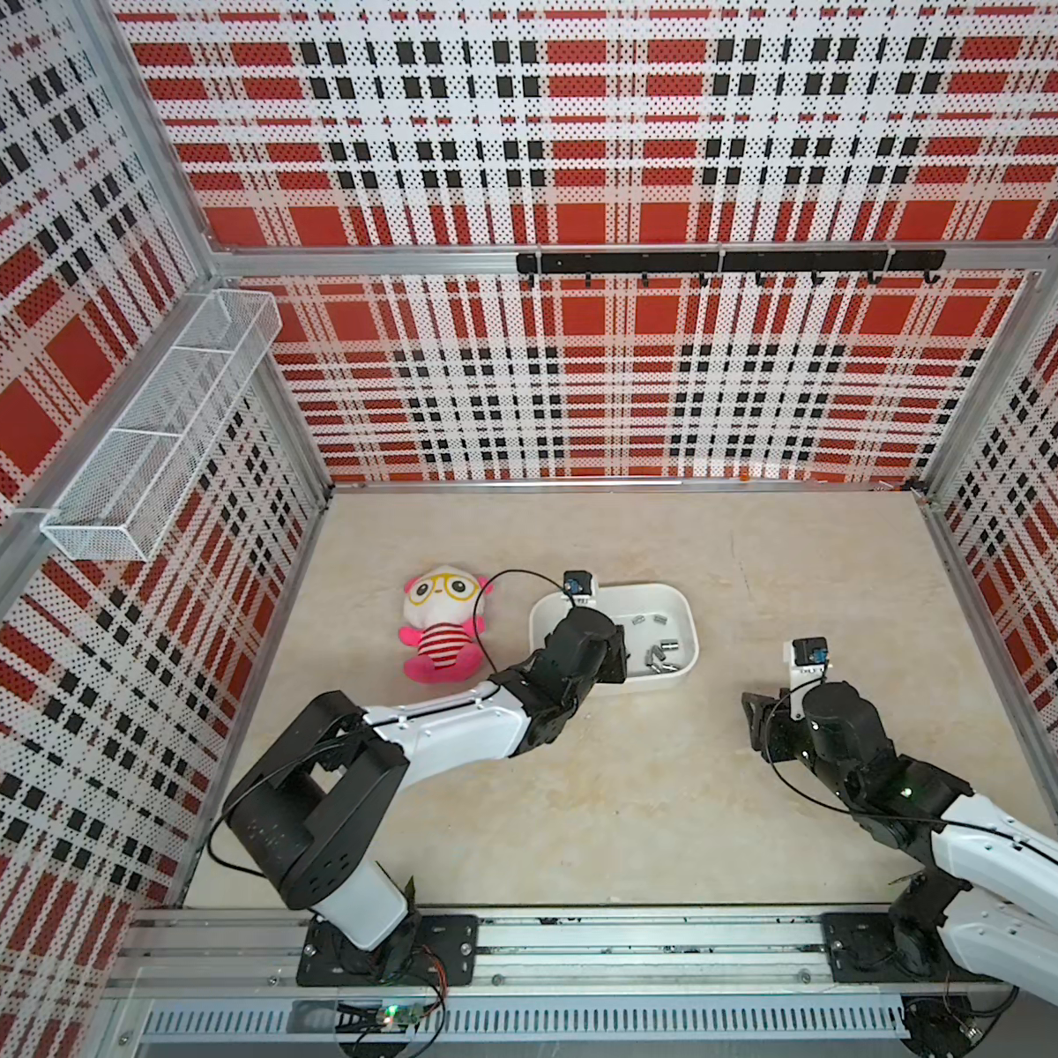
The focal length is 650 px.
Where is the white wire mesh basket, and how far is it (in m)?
(122, 506), 0.694 m
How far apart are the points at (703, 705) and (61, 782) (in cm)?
76.5
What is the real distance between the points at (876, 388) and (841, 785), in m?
0.742
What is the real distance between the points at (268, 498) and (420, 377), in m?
0.333
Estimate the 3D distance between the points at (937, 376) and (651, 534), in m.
0.555
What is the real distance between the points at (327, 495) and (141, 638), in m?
0.505
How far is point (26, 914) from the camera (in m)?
0.632
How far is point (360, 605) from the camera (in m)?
1.059
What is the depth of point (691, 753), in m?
0.908
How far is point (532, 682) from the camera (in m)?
0.711
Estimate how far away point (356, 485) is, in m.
1.275
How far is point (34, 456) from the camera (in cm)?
65.8
